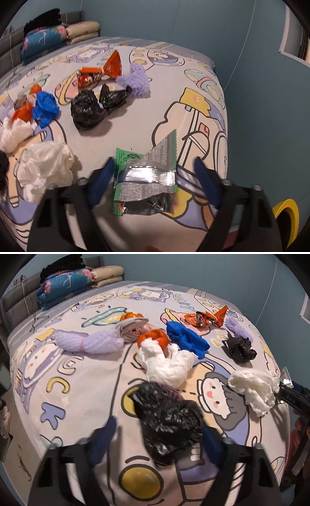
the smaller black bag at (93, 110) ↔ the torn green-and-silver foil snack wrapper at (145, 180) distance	4.4 inches
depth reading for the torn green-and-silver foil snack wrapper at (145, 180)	3.4 inches
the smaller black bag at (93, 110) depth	5.6 inches
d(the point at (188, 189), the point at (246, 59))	52.7 inches
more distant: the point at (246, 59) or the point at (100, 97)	the point at (246, 59)
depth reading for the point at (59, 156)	3.4 inches
